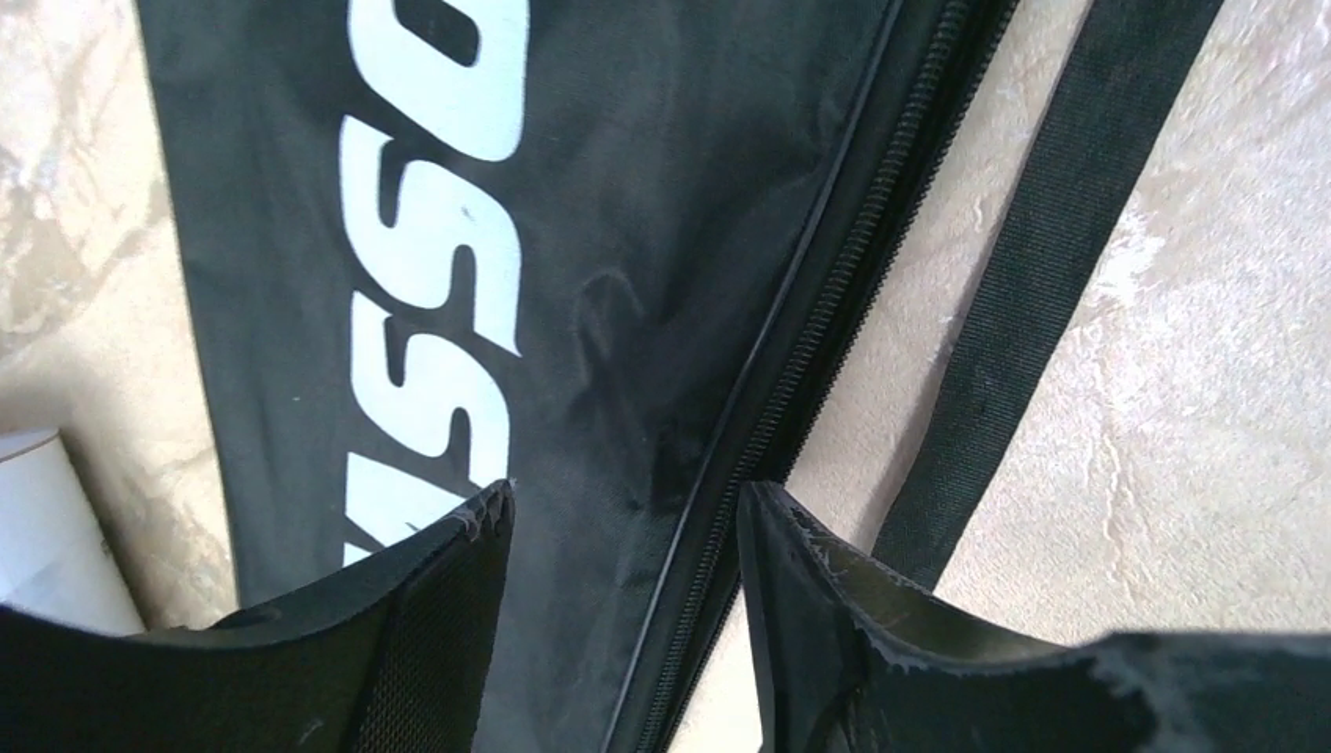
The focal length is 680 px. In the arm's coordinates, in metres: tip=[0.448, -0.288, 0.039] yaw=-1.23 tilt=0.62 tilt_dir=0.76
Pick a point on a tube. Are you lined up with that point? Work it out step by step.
Tube: pixel (47, 542)
Going straight down, the gripper lands at: (659, 473)
Offset right in the image ≈ -0.189 m
Offset up in the image ≈ -0.038 m
Image right, in the arm's axes = (cos(yaw), sin(yaw)) = (cos(-1.23), sin(-1.23)) = (0.334, -0.942)
Image up, in the arm's axes = (-sin(yaw), cos(yaw)) = (0.942, 0.334)
Move = offset right × image right + offset up × image up = -0.189 × (0.334, -0.942) + (-0.038) × (0.942, 0.334) = (-0.099, 0.165) m
Target = tip + move = (0.448, -0.288) + (-0.099, 0.165) = (0.349, -0.123) m
Length of the move = √((-0.099)² + 0.165²) = 0.192 m
Lined up (within 0.02 m)? 0.192 ≥ 0.02, so no
